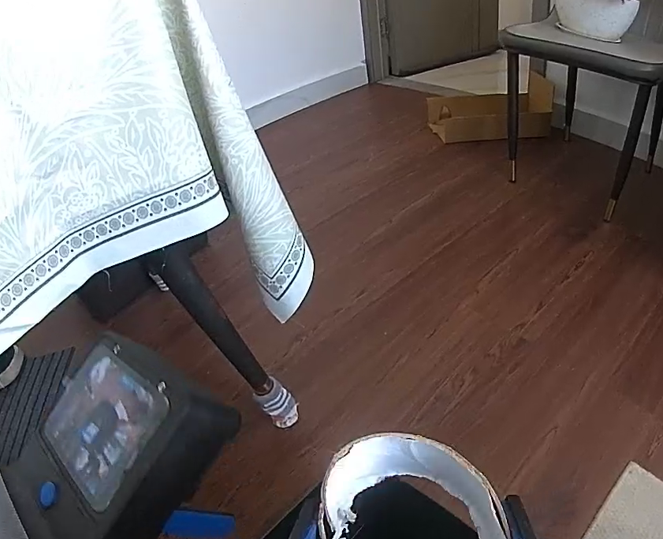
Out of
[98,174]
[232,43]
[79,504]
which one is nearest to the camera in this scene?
[79,504]

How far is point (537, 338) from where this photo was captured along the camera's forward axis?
2.689ft

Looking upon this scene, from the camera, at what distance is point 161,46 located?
13.90 inches

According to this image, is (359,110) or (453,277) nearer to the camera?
(453,277)

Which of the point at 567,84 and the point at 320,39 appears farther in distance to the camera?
the point at 320,39

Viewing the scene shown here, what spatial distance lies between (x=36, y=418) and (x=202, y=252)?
1.906ft

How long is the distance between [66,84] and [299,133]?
1.477 m

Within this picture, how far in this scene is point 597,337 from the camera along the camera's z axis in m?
0.796

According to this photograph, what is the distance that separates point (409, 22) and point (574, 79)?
1.035m

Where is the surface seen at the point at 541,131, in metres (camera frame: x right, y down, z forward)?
(0.666, -0.491, 1.468)

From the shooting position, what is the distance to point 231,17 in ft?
5.335

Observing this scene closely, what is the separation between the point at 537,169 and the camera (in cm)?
131.8

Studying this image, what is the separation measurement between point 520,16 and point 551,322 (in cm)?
236.3

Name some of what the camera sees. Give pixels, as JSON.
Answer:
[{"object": "leaf-patterned cloth", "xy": [18, 166]}, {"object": "torn cardboard ring", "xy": [413, 473]}]

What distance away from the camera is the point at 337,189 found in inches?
53.52

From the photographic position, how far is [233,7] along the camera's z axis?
5.283ft

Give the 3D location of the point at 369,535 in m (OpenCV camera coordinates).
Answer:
(0.035, 0.287, 0.469)

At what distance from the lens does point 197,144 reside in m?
0.403
